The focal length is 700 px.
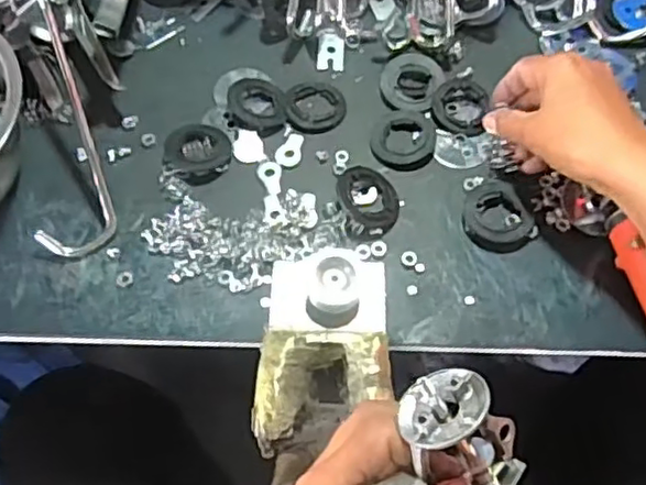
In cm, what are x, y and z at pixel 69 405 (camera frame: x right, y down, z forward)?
(-20.1, 12.9, 55.0)

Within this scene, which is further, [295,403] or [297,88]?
[297,88]

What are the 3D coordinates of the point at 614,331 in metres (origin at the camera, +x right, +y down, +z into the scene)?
(0.187, 0.057, 0.444)

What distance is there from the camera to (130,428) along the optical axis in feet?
1.763

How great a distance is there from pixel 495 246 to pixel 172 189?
0.751ft

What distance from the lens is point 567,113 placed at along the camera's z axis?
0.427m

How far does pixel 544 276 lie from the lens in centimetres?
46.4

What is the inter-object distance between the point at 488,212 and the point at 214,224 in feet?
0.627

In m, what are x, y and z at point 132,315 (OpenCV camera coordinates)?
(-0.124, 0.047, 0.452)

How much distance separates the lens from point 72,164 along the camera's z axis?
0.512 meters

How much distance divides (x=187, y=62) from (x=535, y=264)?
0.314 metres

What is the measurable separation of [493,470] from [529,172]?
9.09 inches

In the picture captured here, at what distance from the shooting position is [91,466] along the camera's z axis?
0.530 metres

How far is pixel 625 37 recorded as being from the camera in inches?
21.88

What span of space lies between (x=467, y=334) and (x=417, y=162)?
13.7 cm

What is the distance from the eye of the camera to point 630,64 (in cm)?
54.8

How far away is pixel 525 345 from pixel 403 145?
17.1 cm

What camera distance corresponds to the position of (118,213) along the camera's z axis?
19.23 inches

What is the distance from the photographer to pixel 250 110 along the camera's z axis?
1.737 ft
